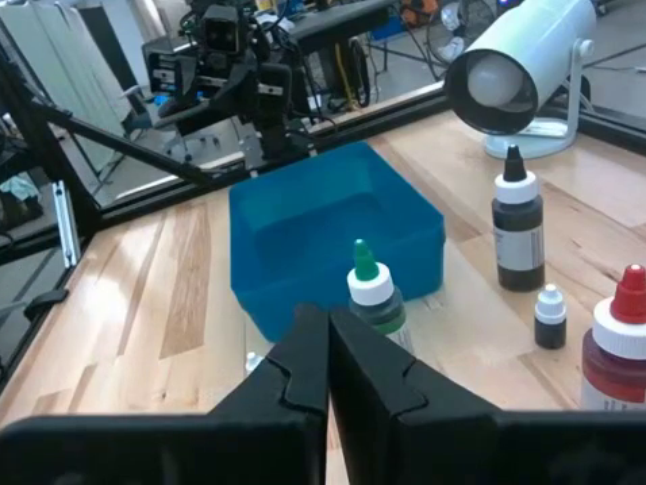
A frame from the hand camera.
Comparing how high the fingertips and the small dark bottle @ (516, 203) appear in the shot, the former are lower.
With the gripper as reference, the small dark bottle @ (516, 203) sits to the right.
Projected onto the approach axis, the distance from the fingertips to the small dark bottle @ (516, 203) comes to 208mm.
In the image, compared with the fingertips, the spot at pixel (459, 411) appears lower.
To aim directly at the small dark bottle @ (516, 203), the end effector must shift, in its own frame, down.
